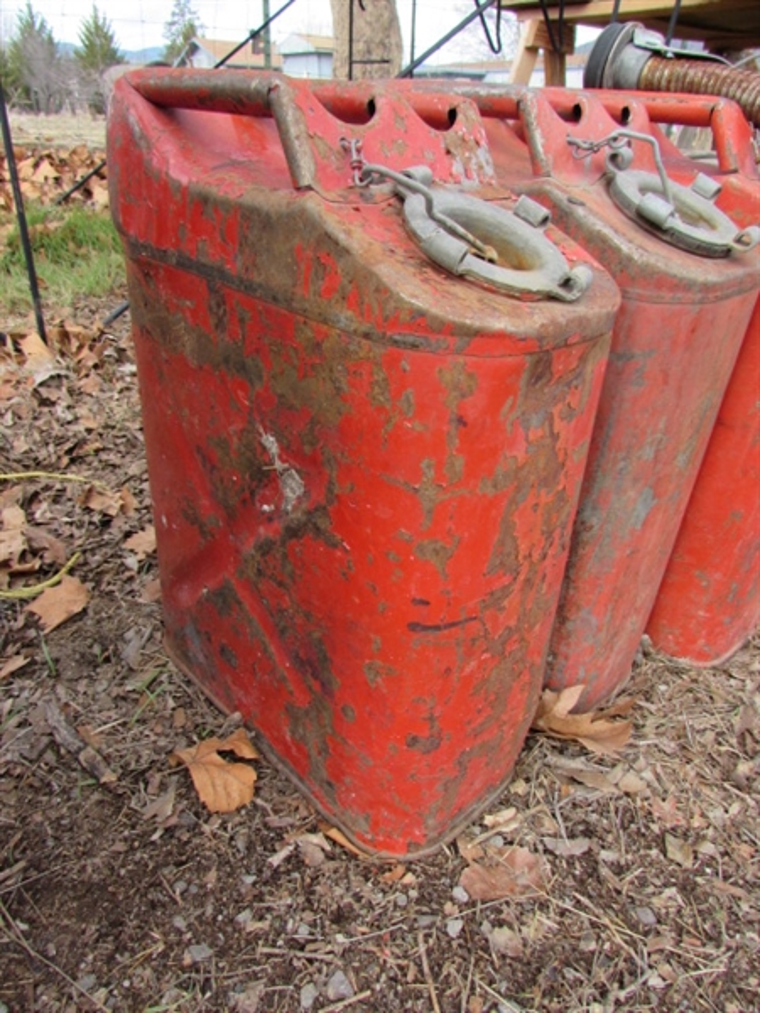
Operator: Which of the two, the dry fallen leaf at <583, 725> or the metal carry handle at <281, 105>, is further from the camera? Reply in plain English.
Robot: The dry fallen leaf is more distant.
